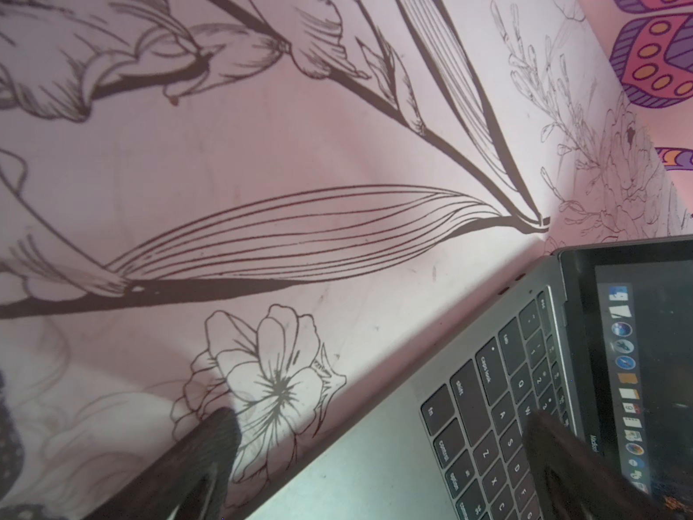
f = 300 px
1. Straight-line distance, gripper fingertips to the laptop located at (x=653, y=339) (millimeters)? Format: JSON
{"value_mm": 167}
